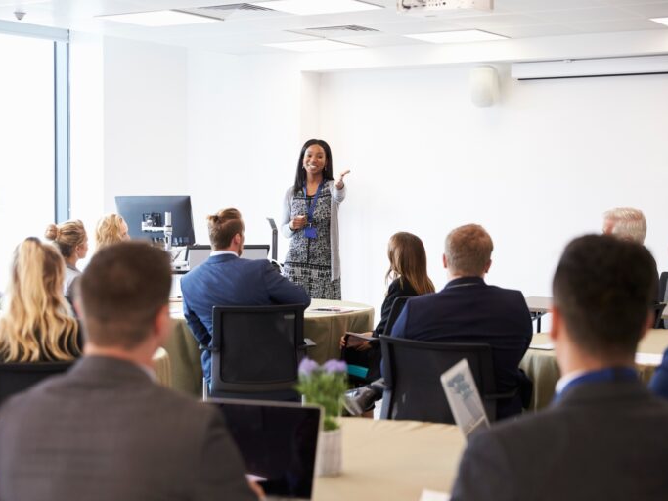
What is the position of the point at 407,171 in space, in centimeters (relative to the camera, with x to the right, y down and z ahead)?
(74, -80, 1021)

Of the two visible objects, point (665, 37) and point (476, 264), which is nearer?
point (476, 264)

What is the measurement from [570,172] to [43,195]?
207 inches

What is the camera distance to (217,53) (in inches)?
426

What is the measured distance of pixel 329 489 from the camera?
2498 mm

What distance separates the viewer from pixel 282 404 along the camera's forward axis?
89.0 inches

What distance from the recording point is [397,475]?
2.62 metres

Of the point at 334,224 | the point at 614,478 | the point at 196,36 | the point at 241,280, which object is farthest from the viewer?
the point at 196,36

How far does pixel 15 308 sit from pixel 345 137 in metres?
7.41

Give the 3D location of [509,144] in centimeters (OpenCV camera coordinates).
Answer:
(168, -102, 965)

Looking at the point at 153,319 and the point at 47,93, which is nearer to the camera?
the point at 153,319

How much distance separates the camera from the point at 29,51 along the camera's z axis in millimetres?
9945

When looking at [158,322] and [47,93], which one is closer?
[158,322]

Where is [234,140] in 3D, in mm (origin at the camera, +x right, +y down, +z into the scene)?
(-1076, -1187, 10820)

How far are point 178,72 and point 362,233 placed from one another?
8.80ft

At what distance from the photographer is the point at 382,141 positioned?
1032 cm

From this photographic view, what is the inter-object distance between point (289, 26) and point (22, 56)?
304 centimetres

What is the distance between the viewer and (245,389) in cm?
511

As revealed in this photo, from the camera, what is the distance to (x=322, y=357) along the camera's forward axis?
6019mm

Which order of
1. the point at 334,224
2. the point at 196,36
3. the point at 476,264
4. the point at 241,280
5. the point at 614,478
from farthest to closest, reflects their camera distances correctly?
the point at 196,36 → the point at 334,224 → the point at 241,280 → the point at 476,264 → the point at 614,478

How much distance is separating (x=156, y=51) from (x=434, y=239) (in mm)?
3546

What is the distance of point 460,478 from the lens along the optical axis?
163 centimetres

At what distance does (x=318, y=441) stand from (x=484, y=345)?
1654 millimetres
